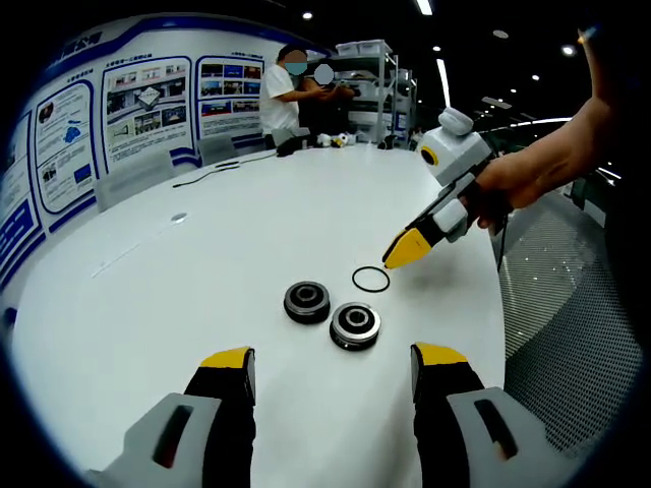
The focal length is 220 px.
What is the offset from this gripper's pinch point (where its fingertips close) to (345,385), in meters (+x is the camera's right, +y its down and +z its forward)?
(0.009, 0.047, 0.027)

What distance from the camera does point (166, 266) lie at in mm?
254

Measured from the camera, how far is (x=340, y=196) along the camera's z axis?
1.565ft

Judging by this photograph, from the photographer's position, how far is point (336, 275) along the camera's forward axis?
9.99 inches

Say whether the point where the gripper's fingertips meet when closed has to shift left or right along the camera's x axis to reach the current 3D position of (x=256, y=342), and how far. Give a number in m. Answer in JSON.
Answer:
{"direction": "left", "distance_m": 0.069}

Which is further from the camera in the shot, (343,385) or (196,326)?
(196,326)

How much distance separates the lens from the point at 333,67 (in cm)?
206.3

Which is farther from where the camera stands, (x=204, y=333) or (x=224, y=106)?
(x=224, y=106)

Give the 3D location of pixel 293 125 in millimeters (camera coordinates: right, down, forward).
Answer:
(-291, -997, 1517)

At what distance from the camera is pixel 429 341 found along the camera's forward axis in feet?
0.568

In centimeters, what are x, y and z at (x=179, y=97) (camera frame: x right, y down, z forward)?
(-144.1, -146.3, 129.1)

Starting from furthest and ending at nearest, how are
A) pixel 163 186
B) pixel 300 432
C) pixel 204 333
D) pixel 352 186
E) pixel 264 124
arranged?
pixel 264 124, pixel 163 186, pixel 352 186, pixel 204 333, pixel 300 432

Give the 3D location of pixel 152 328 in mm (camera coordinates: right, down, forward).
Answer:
(-195, 88, 165)

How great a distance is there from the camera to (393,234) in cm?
33.6

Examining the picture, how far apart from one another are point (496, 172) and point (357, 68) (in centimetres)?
288.2

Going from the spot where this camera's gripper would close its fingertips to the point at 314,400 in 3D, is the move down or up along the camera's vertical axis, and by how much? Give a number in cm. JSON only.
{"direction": "down", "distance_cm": 5.4}

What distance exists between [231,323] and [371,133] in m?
2.474

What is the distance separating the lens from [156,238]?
1.061ft

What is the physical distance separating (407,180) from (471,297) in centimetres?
50.1

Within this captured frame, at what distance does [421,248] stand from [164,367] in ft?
0.927

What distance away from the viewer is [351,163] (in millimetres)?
816

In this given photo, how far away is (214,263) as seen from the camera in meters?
0.266

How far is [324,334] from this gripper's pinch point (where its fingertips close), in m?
0.072

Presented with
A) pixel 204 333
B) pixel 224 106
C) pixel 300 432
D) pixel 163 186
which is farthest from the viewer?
pixel 224 106

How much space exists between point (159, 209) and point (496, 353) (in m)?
0.734

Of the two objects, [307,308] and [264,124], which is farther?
[264,124]

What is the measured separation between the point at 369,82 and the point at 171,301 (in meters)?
2.738
